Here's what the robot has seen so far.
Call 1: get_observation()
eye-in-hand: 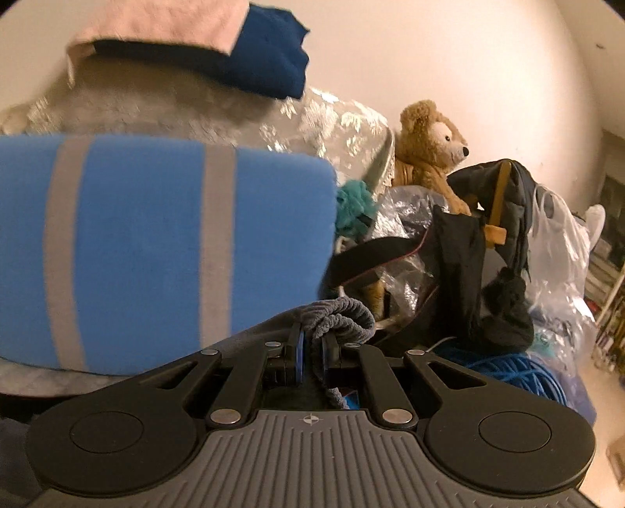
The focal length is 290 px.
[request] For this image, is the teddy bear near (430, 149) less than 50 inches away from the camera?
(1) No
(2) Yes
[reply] 2
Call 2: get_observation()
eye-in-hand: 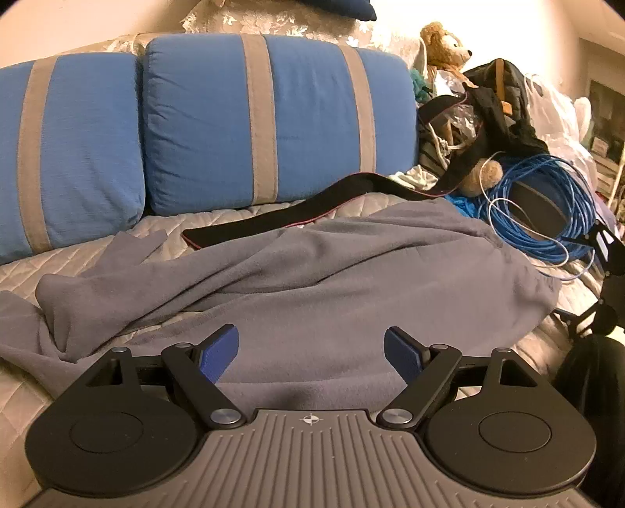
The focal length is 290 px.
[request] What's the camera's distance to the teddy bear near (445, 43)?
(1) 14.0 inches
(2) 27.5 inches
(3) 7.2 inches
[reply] 2
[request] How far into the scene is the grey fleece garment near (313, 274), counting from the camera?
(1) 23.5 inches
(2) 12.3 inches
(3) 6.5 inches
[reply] 2
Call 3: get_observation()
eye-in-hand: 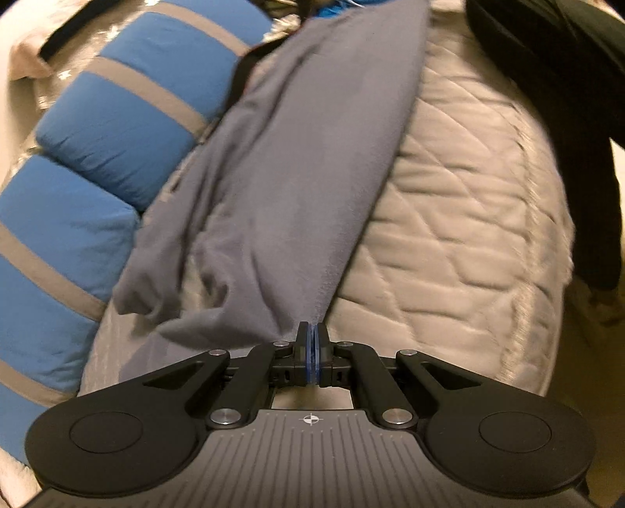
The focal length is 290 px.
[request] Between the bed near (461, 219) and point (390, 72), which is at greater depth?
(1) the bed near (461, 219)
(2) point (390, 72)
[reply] 2
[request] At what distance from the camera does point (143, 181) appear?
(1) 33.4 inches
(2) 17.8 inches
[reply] 2
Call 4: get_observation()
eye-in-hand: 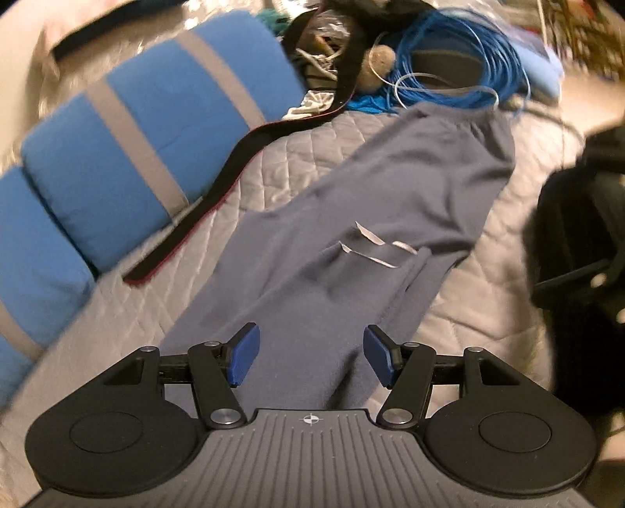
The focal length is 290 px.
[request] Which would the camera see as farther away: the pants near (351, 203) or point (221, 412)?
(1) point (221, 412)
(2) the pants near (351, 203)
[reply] 2
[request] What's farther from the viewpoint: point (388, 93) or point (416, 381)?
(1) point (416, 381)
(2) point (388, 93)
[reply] 2
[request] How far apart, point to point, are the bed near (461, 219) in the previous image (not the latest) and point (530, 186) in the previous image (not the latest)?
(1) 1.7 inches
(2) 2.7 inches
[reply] 2
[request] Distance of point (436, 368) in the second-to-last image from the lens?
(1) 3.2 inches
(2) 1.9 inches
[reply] 1
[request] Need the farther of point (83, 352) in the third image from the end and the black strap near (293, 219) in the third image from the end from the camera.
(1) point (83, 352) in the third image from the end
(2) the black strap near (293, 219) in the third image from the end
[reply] 2
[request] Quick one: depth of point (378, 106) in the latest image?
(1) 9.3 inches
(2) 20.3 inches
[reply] 2
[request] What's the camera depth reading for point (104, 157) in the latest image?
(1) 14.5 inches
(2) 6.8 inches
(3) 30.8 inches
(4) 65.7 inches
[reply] 1
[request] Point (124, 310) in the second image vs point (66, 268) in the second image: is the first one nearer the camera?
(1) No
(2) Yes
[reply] 2
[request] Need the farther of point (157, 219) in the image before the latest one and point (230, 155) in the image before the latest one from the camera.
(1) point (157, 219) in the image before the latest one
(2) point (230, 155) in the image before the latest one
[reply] 2
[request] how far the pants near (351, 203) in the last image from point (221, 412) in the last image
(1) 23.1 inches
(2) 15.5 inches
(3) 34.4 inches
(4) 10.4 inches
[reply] 4
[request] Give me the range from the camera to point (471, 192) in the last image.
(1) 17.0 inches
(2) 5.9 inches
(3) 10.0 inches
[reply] 3
